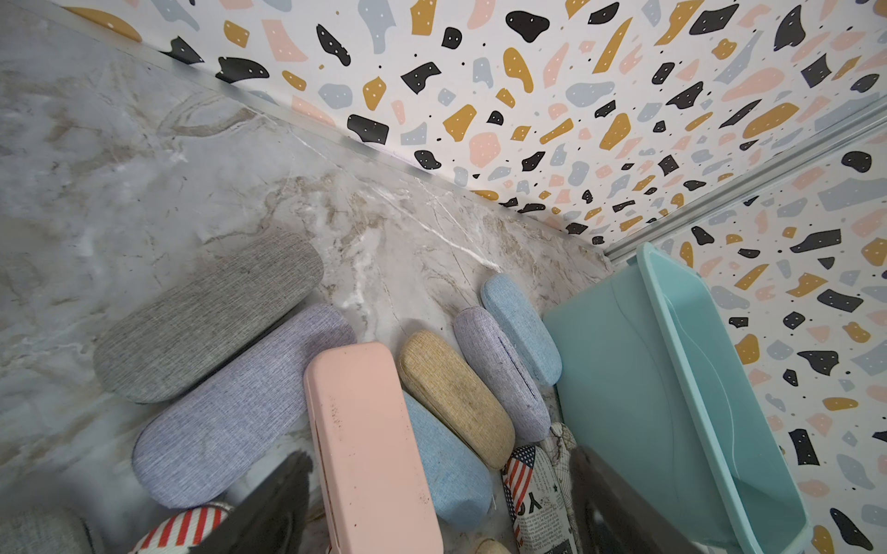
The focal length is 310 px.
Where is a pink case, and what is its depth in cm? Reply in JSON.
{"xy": [377, 497], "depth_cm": 21.1}
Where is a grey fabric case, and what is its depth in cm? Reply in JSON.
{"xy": [171, 343], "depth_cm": 20.0}
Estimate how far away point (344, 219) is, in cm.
35.1
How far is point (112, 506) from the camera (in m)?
0.183
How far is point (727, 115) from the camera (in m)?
0.468
